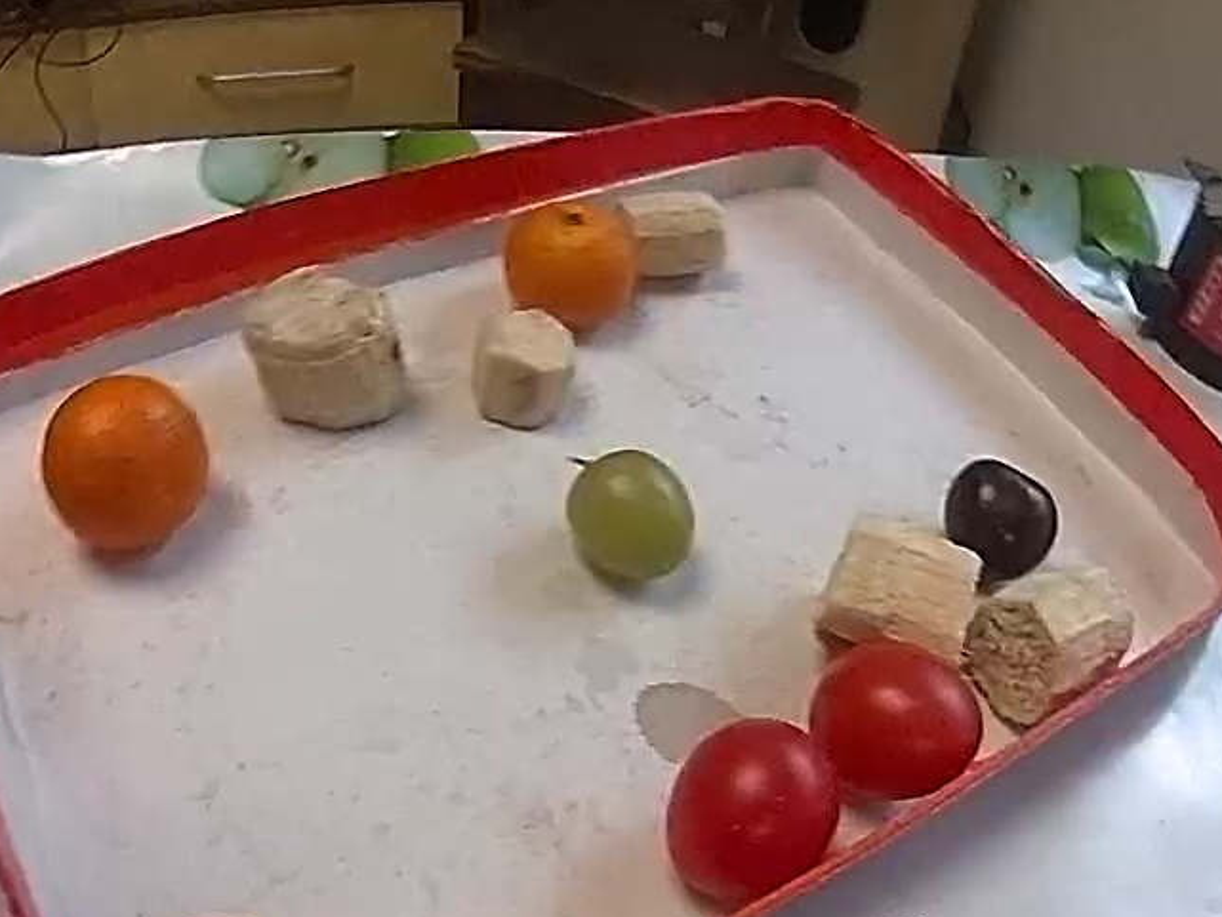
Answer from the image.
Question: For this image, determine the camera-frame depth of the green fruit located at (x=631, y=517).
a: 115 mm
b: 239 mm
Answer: b

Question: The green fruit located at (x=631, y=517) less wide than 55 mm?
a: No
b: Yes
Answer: b

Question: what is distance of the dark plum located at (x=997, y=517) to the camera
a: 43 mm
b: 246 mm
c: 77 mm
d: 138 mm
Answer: b

